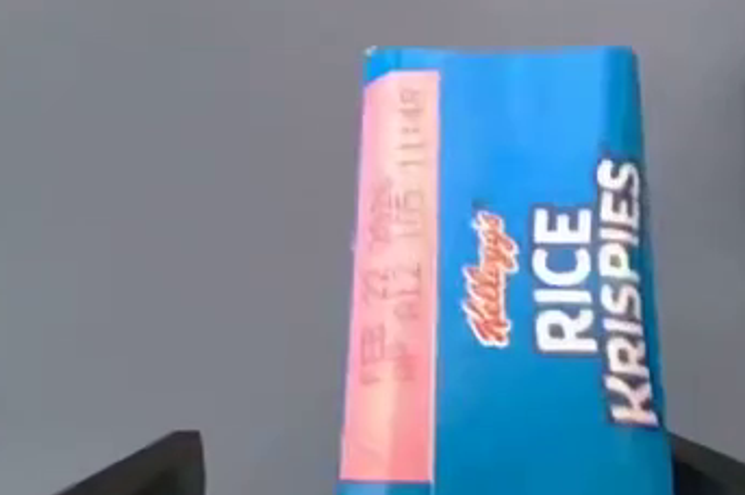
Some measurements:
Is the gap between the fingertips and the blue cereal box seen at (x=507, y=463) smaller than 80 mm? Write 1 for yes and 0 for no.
1
